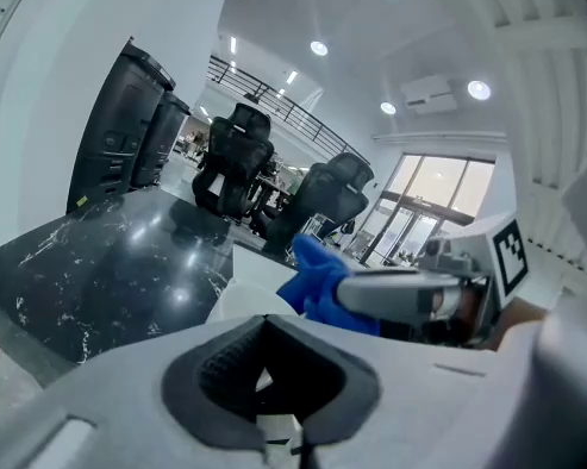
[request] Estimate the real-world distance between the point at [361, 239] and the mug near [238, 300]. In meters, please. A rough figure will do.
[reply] 6.45m.
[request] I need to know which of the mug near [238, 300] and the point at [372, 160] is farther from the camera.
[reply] The point at [372, 160].
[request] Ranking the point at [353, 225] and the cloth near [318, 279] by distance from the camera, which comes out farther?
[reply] The point at [353, 225].
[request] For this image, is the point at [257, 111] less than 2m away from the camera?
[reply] Yep.
